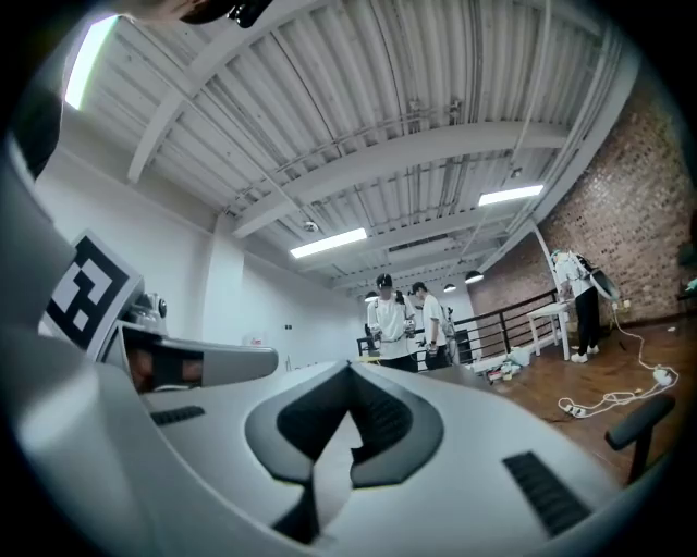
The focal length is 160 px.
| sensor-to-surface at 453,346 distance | 1.78 m |
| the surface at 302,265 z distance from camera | 3.87 m |
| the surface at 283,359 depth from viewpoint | 2.84 m |
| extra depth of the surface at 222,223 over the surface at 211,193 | 0.30 m |
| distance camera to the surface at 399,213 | 2.82 m |
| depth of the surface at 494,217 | 2.59 m |
